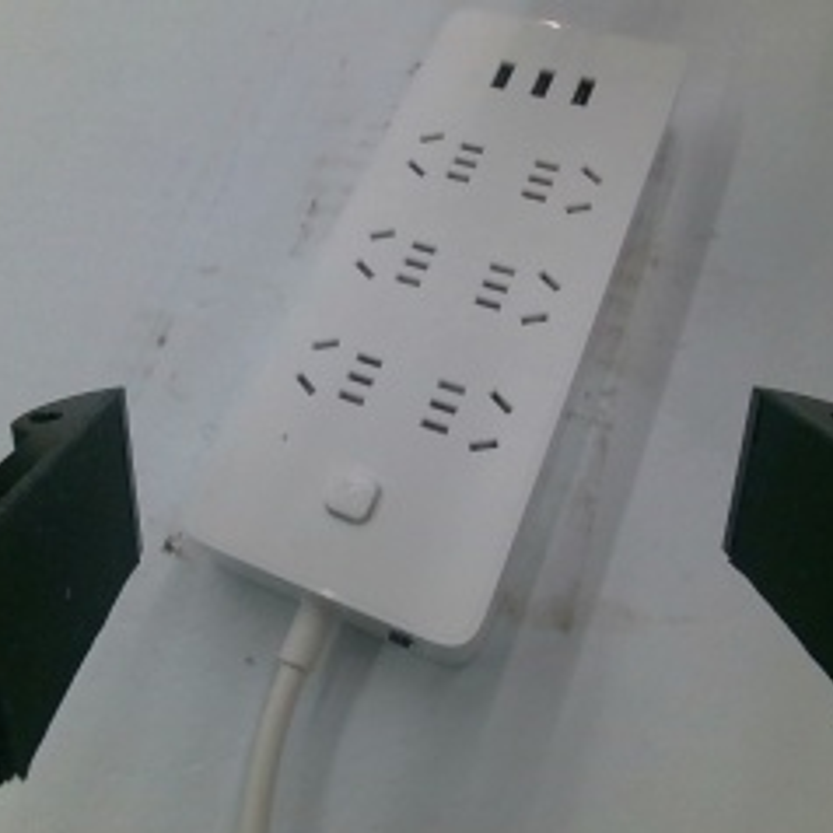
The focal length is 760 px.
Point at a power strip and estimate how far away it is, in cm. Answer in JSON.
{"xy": [365, 488], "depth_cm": 20.1}
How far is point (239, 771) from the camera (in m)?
0.205
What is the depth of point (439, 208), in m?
0.239
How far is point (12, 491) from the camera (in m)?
0.075
